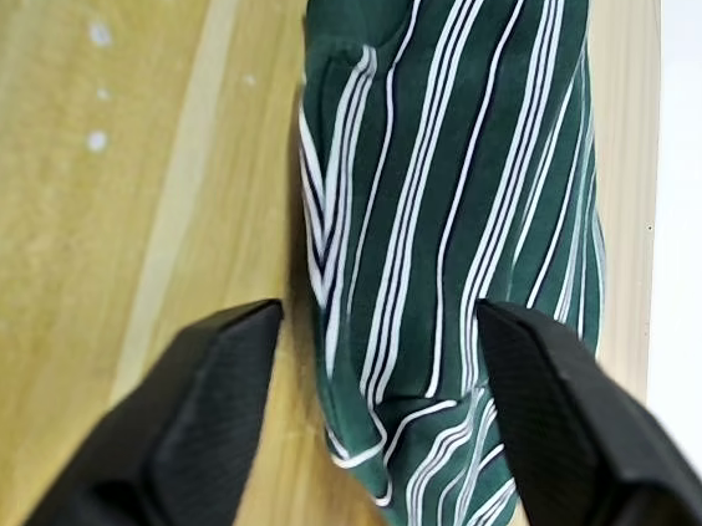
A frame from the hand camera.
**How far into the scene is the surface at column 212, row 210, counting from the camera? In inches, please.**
4.2 inches.

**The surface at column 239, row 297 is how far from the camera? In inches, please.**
4.4 inches.

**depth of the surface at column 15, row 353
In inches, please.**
3.3 inches.

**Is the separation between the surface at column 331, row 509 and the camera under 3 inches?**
No.

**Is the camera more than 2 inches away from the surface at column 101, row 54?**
Yes.

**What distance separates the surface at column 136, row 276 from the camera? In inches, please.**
3.8 inches.

